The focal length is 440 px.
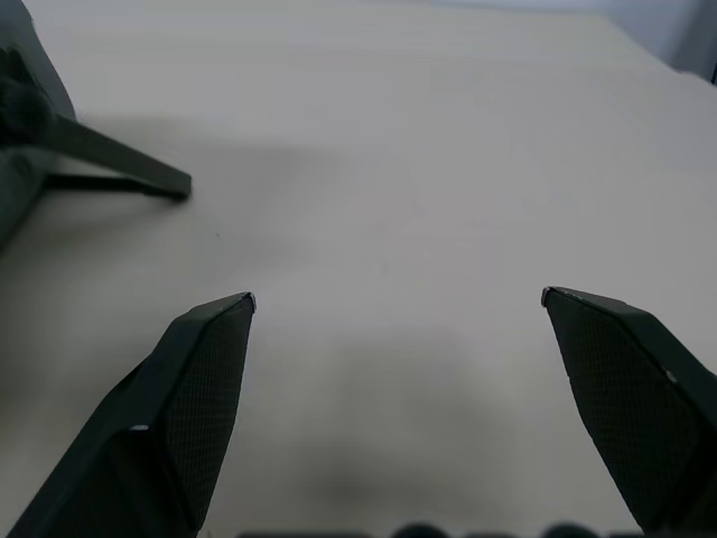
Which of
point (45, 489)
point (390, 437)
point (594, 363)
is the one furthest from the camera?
point (390, 437)

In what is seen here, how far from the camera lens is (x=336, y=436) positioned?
5.06 inches

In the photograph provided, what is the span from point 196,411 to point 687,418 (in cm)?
7.1

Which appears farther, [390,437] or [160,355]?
[390,437]

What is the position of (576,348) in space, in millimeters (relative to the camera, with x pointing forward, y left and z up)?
(89, -45, -16)

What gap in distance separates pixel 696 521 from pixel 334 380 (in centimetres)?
9.5

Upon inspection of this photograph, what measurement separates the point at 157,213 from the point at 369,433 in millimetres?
139

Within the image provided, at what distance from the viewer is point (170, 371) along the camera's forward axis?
6.5 cm

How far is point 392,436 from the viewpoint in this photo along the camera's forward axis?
0.427 feet

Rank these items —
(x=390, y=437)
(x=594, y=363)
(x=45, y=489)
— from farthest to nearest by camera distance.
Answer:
1. (x=390, y=437)
2. (x=594, y=363)
3. (x=45, y=489)

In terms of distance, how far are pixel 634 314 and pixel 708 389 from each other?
17 mm

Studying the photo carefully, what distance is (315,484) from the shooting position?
0.117m

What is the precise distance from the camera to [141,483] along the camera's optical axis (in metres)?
0.061

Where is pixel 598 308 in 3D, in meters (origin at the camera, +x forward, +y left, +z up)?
(0.081, -0.046, -0.007)

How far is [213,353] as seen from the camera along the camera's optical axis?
0.254ft

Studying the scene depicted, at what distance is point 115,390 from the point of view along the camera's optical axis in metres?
0.064

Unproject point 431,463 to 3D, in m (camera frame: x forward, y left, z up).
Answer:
(0.124, -0.022, -0.055)

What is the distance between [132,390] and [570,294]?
8.4 centimetres

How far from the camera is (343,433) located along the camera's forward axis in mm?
129

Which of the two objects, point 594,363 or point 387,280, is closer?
point 594,363

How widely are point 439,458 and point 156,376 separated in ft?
0.292

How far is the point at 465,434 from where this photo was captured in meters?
0.129
